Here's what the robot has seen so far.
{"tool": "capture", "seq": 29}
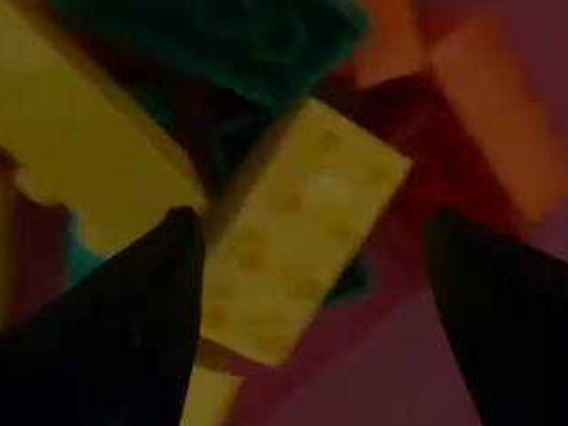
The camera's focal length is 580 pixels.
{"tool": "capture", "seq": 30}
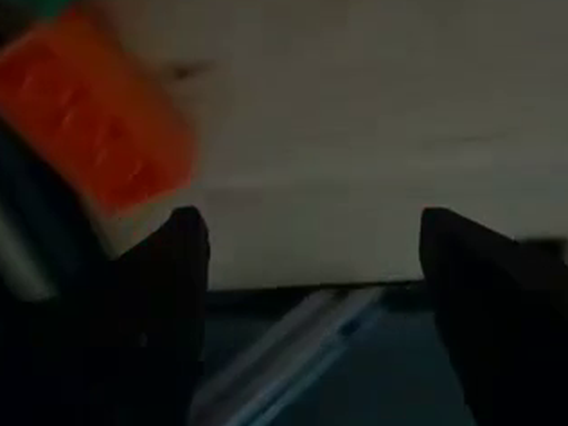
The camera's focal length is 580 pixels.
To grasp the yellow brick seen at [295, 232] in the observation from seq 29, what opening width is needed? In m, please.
Around 0.034 m
